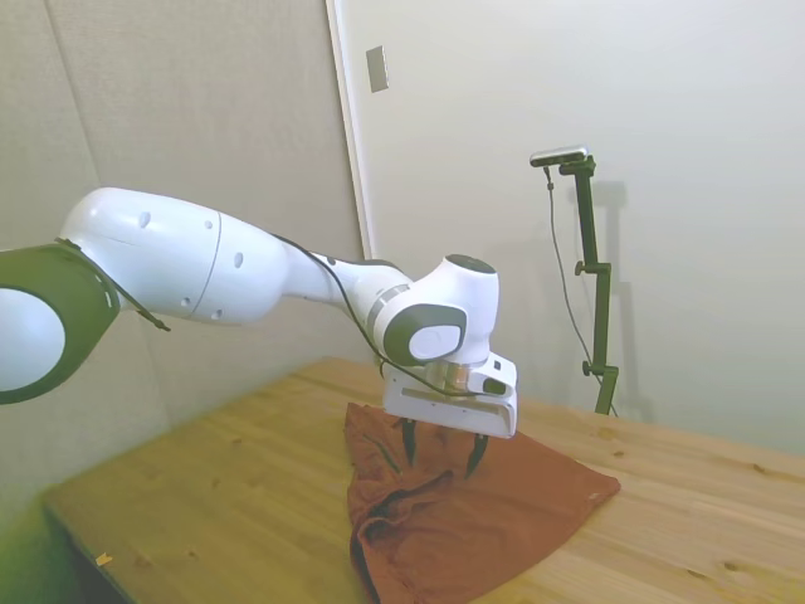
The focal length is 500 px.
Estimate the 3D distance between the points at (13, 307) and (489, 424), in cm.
56.5
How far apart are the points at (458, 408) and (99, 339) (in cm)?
47.0
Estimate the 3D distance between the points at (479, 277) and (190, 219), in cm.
33.5
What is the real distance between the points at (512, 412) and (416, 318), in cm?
21.5
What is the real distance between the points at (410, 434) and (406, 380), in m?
0.10
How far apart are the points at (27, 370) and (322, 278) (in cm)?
34.3
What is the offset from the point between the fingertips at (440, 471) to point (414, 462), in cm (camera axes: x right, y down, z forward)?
-4.2, -1.6, -0.8
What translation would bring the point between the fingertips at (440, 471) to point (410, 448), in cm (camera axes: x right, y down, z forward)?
-4.8, -4.0, -1.6
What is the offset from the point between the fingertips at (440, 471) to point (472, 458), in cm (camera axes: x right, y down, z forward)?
4.4, -3.1, -3.6
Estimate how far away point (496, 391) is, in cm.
67.3
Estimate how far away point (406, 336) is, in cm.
58.4
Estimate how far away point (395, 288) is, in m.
0.62
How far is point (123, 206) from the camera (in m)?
0.42
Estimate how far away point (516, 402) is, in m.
0.69
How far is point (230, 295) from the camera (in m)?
0.46
